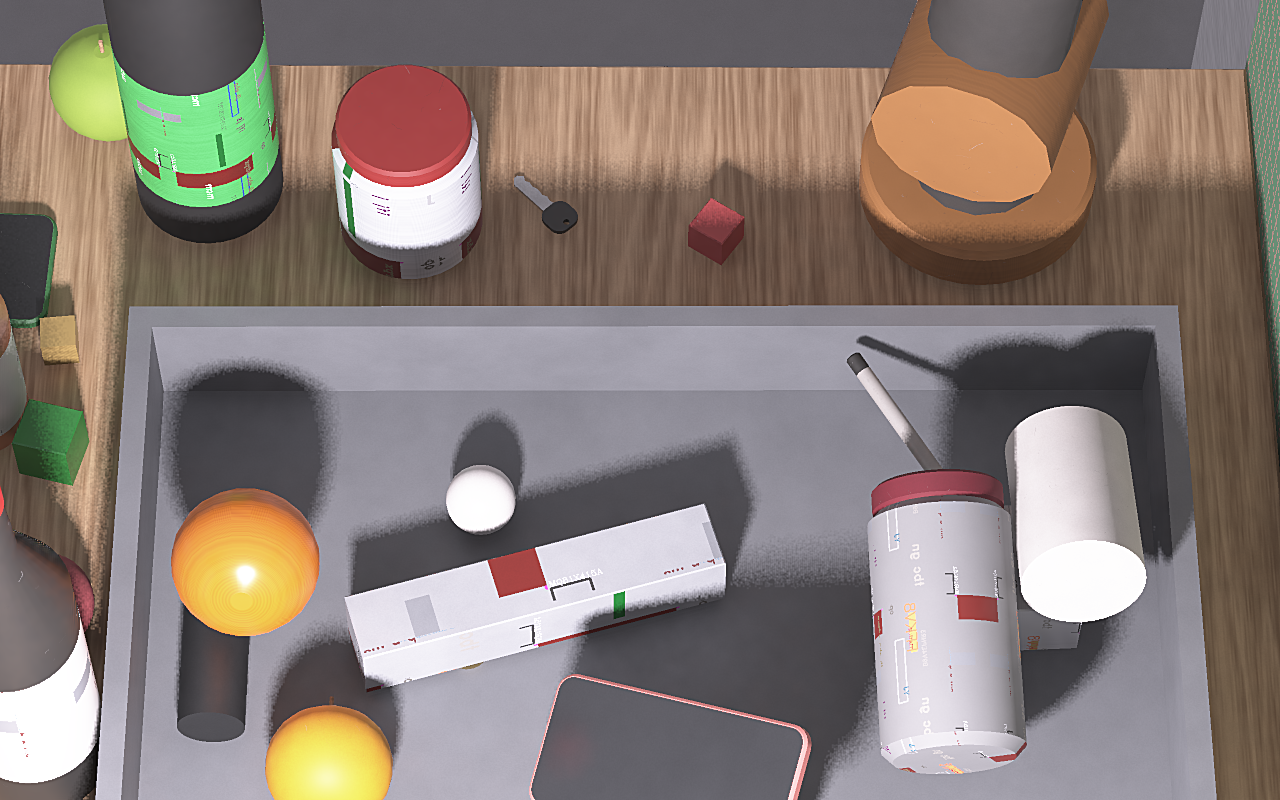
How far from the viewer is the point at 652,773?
225.9 centimetres

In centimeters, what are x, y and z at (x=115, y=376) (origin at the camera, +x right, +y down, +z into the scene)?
(-30.8, -1.4, 248.2)

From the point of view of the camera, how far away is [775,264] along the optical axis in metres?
2.522

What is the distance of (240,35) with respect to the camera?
237.3 centimetres

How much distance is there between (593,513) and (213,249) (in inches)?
11.48

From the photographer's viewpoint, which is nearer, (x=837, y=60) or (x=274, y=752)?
(x=274, y=752)

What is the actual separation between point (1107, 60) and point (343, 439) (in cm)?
72.9

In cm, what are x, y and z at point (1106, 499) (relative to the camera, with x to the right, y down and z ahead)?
(25.3, 5.4, 229.5)

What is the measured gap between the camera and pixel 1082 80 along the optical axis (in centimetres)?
242.8

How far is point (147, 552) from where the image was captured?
2388 millimetres

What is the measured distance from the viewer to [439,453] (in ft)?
8.045

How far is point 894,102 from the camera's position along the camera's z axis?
2.397 metres

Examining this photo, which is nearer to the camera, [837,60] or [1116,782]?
[1116,782]

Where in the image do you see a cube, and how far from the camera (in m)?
(59, 340), 2.470 m

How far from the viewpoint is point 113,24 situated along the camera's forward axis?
2368 millimetres

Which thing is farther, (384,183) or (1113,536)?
(384,183)

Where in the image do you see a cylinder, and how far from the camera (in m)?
[211,682], 2.335 m

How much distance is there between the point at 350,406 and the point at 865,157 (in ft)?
1.122

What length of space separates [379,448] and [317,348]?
7.1cm
